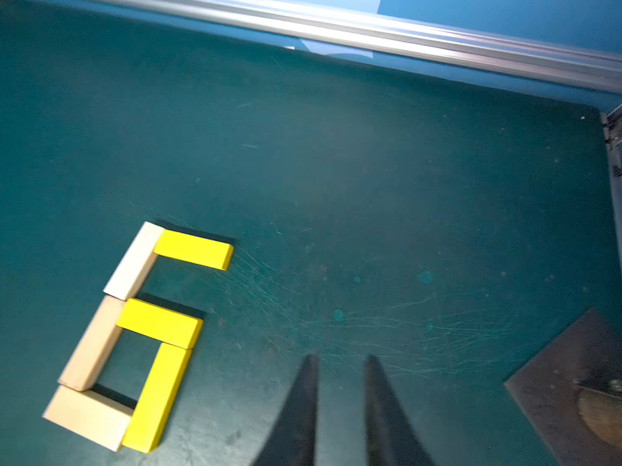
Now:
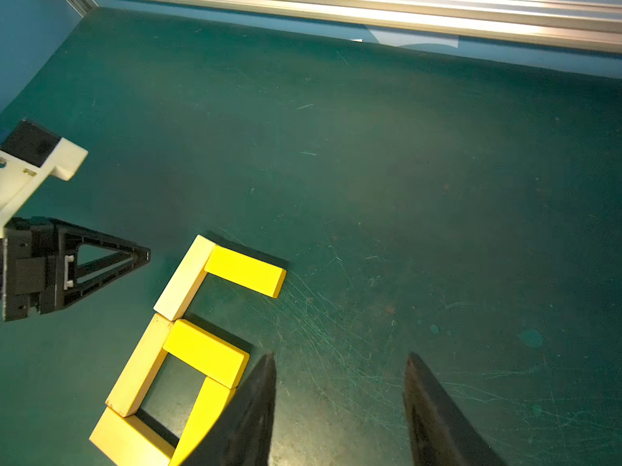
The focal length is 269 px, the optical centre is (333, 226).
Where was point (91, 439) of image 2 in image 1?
[45, 416]
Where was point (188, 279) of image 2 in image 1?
[138, 262]
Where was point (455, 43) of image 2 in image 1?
[371, 55]
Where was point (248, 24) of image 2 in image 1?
[185, 27]
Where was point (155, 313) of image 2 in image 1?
[106, 295]
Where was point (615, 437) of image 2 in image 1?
[478, 336]
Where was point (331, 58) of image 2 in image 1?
[266, 63]
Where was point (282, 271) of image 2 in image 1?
[229, 247]
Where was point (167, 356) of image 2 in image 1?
[122, 331]
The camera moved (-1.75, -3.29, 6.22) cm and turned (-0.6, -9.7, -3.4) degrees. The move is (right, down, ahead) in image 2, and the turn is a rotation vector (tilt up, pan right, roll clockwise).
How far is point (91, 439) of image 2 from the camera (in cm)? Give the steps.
Same point in image 1: (45, 416)
Lens distortion: small, but non-square pixels can throw off triangulation
Estimated depth ≈ 27.2 cm
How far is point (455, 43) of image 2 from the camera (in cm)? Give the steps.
Same point in image 1: (371, 55)
Lens distortion: small, but non-square pixels can throw off triangulation
Estimated depth ≈ 37.2 cm
